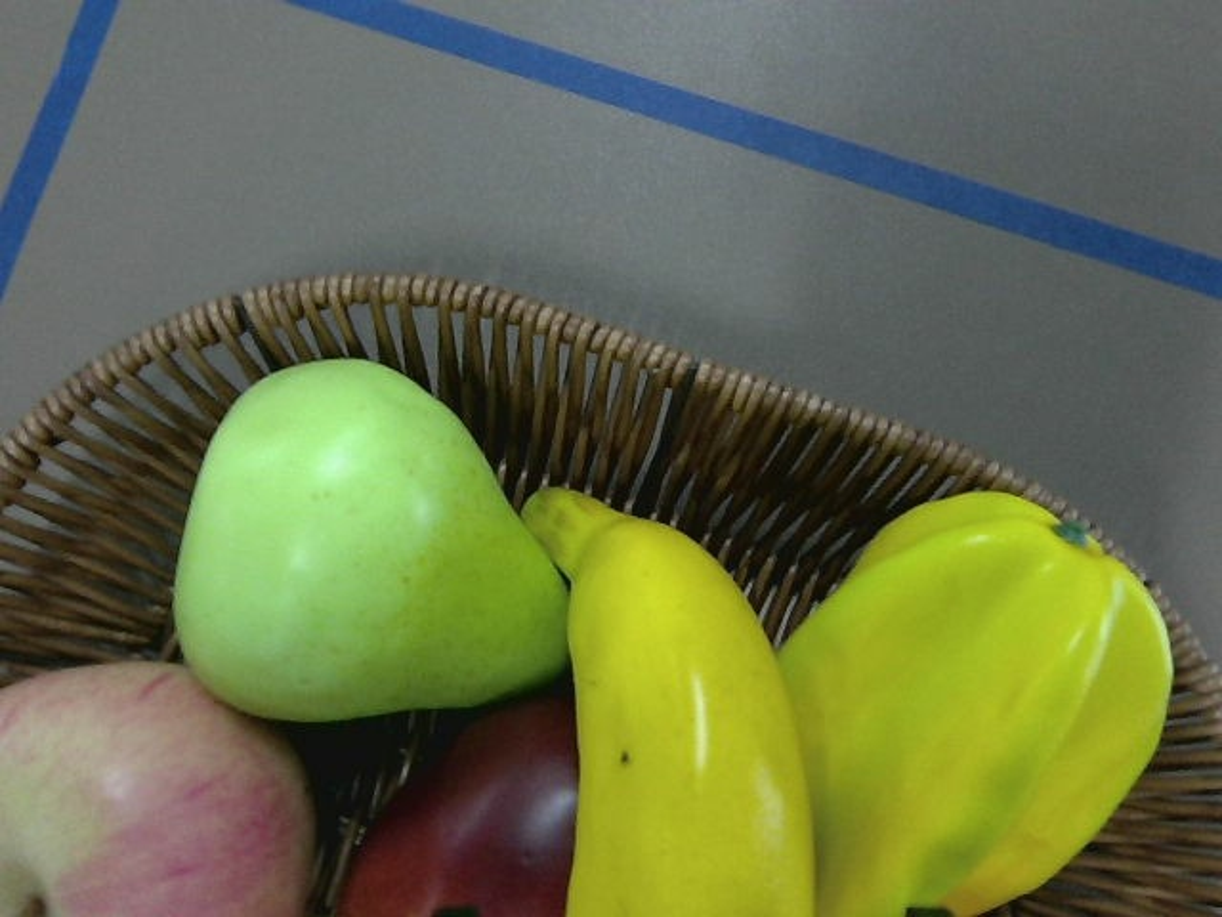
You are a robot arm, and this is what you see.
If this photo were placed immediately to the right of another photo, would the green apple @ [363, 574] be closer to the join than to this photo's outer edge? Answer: Yes
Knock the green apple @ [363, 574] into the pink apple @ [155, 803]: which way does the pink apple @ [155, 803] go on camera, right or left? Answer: Left
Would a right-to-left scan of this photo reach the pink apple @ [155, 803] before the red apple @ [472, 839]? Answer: No
